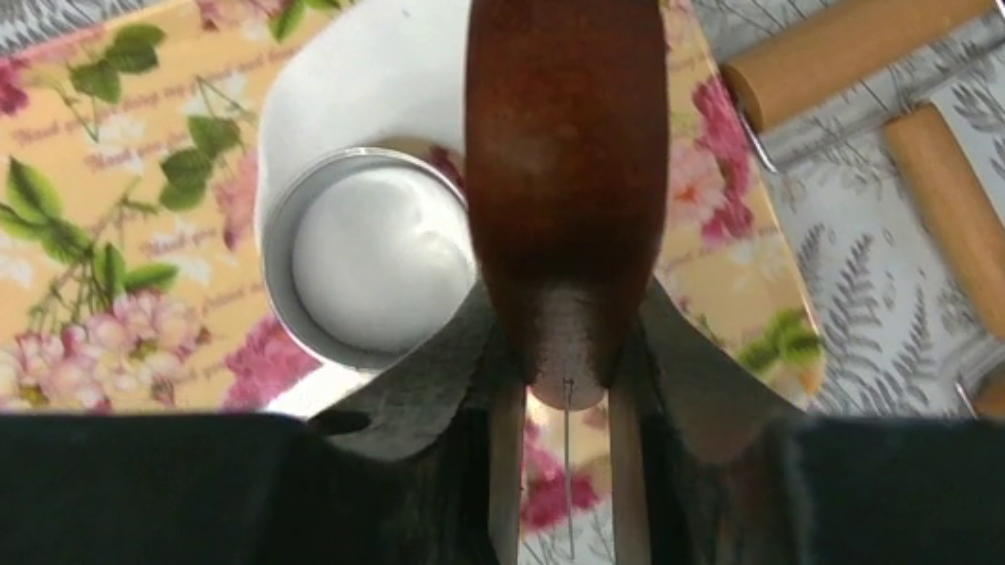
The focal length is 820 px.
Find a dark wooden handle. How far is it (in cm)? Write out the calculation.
Location: (567, 102)
Edges: (467, 184), (665, 184)
Size in pixels = 665 − 467 = 198 px
Physical size ≈ 1.6 cm
Distance from the camera = focal length × physical size / size in pixels = 820 × 1.6 / 198 = 6.6 cm
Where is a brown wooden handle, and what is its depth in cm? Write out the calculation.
Location: (928, 157)
Edges: (936, 240), (994, 208)
Size in pixels = √((994 − 936)² + (240 − 208)²) = 66 px
Physical size ≈ 2.3 cm
Distance from the camera = focal length × physical size / size in pixels = 820 × 2.3 / 66 = 28.6 cm
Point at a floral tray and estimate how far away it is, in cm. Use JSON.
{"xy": [27, 195], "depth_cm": 27.7}
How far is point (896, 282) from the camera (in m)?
0.31
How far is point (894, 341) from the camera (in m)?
0.31
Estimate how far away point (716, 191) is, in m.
0.30
